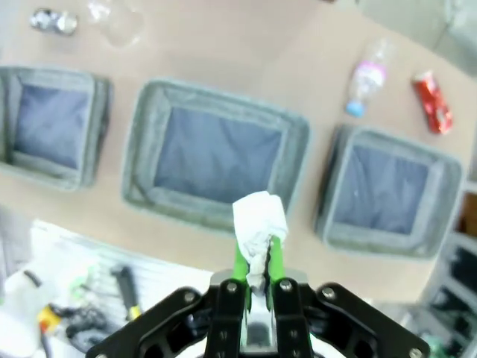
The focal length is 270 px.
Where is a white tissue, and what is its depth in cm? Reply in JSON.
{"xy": [258, 214], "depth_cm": 14.5}
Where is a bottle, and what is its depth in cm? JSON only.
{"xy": [368, 78], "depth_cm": 42.1}
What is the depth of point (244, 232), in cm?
14.1
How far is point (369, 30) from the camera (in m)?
0.448
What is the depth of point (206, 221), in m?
0.496
